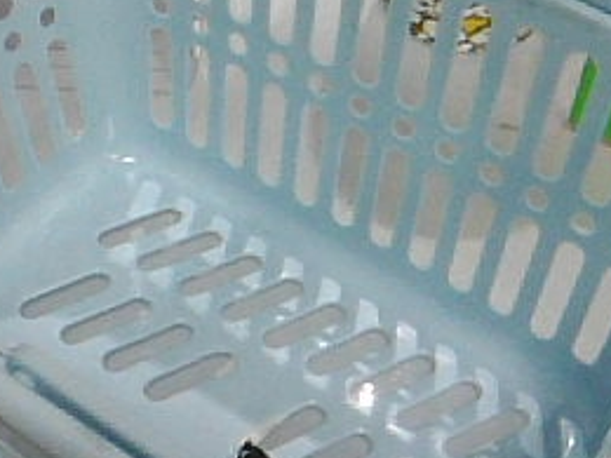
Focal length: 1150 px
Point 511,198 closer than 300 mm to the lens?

No

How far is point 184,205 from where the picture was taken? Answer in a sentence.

Along the camera's viewing axis, point 184,205 is 514 mm out.

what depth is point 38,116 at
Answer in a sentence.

Point 38,116 lies at roughly 493 mm from the camera.

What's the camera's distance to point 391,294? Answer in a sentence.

Along the camera's viewing axis, point 391,294 is 484 mm out.

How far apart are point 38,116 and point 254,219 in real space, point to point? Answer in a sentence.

The direct distance between point 38,116 and point 254,219 works out to 100 mm.

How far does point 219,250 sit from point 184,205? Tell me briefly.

Straight-line distance, point 184,205 to point 219,250: 30 mm.

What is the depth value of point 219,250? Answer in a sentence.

Relative to the camera, point 219,250 sits at a depth of 499 mm.

